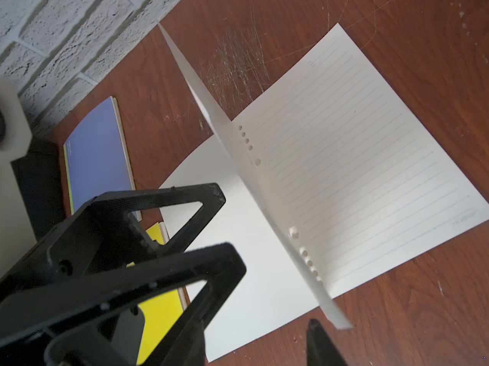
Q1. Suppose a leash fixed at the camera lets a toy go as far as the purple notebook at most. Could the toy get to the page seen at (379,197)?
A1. Yes

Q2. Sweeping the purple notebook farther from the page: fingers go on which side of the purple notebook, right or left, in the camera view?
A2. Right

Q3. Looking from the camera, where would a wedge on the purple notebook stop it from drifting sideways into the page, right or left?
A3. Right

